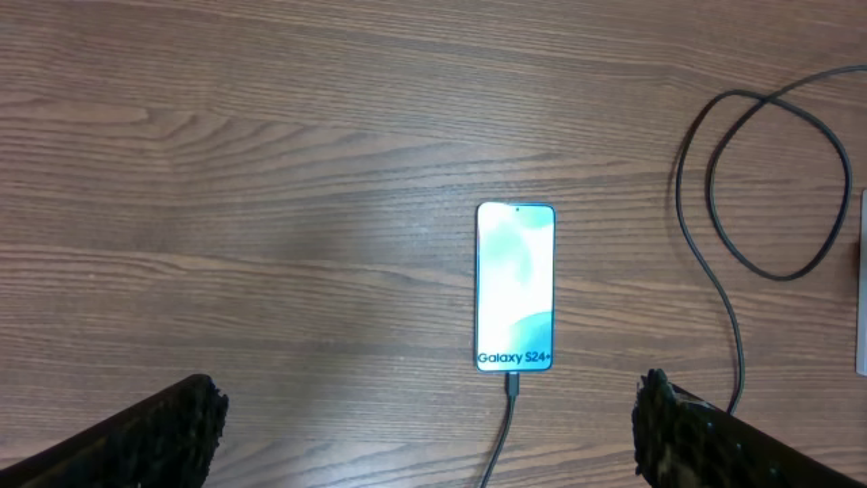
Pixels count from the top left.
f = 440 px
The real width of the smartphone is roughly seven centimetres.
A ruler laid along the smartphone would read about sixteen centimetres.
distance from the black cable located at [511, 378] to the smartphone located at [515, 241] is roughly thirteen centimetres
